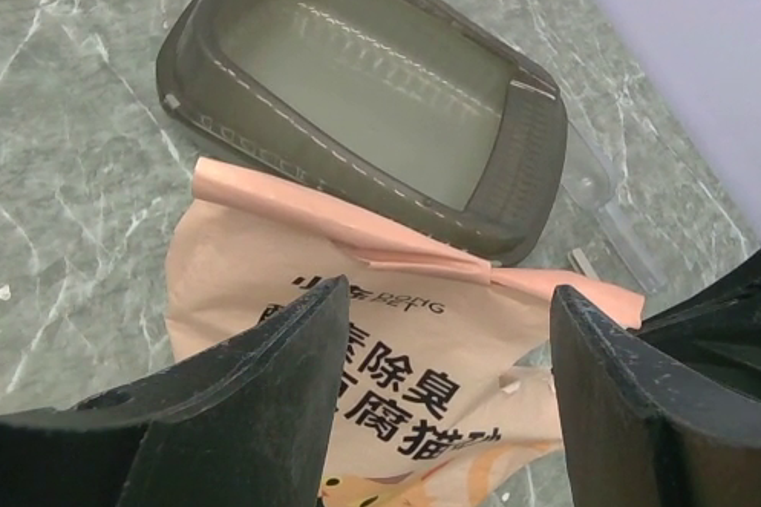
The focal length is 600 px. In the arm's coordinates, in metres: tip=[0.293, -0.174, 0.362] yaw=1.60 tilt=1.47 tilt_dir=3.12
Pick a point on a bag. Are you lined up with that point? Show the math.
Bag: at (438, 414)
Spot straight below the gripper: (252, 495)
Gap right in the picture: about 0.060 m
Gap up in the picture: about 0.016 m
Picture right, in the arm's axes = (cos(yaw), sin(yaw)) = (cos(1.60), sin(1.60)) = (-0.029, 1.000)
Picture up, in the arm's axes = (-sin(yaw), cos(yaw)) = (-1.000, -0.029)
Move = gap right * picture right + gap up * picture up = 0.060 * (-0.029, 1.000) + 0.016 * (-1.000, -0.029) = (-0.018, 0.060) m
Target = tip + move = (0.293, -0.174) + (-0.018, 0.060) = (0.275, -0.114) m
Distance to move = sqrt((-0.018)^2 + 0.060^2) = 0.063 m
Lined up (within 0.02 m)? 0.063 >= 0.02, so no
